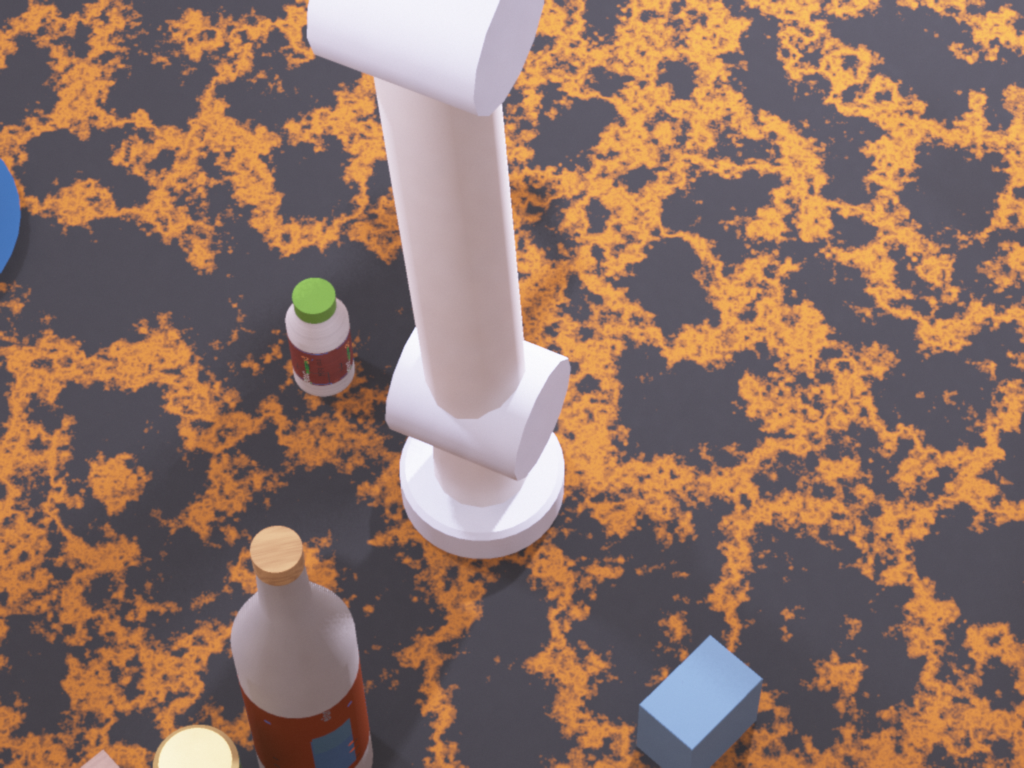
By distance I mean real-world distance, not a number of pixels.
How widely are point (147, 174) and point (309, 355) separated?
0.807 ft

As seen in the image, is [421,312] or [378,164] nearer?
[421,312]

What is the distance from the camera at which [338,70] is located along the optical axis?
6.782ft

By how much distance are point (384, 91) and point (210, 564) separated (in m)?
0.548

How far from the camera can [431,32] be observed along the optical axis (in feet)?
4.330

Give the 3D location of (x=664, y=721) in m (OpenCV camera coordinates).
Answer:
(0.098, 0.218, 1.707)

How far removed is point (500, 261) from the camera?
155.8cm

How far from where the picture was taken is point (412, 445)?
1.852 metres

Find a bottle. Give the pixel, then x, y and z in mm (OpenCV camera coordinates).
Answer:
(299,664), at (-127, 167, 1578)

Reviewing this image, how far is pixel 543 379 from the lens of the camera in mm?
1715

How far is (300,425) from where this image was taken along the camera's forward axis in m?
1.902

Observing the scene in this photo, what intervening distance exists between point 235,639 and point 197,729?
74 mm

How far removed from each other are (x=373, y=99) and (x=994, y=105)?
48.0 cm

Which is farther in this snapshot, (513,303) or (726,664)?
(726,664)

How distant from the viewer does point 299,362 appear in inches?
74.16

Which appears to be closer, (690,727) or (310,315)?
(690,727)

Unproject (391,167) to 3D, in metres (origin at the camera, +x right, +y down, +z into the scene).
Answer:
(-0.067, -0.121, 1.480)

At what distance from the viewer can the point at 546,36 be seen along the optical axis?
2.082 meters
